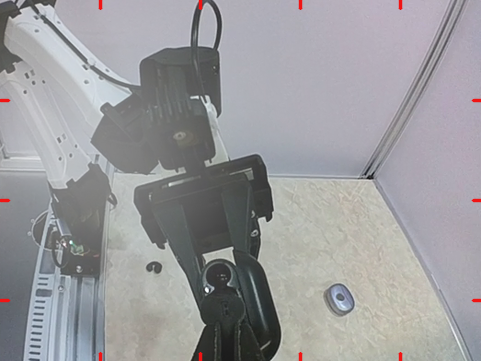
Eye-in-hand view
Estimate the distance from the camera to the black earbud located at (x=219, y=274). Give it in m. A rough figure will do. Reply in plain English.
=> Depth: 0.14m.
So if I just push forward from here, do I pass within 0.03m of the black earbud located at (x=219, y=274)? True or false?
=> true
